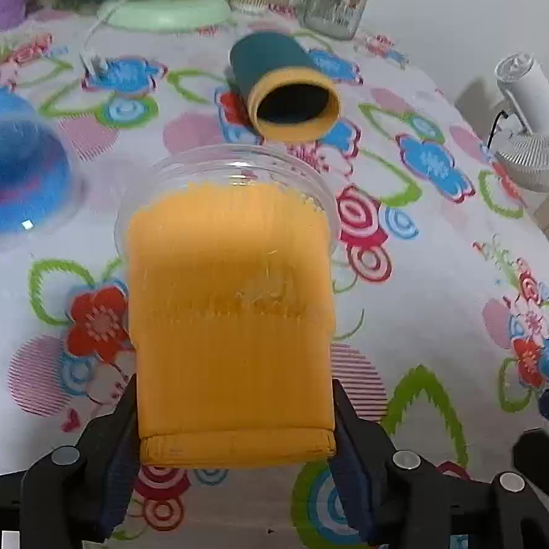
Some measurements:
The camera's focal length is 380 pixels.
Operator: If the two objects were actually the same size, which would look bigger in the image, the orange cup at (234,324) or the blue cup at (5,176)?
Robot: the orange cup
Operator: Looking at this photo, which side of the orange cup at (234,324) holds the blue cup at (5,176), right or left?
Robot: left
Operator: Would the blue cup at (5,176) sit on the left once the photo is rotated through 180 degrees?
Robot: no
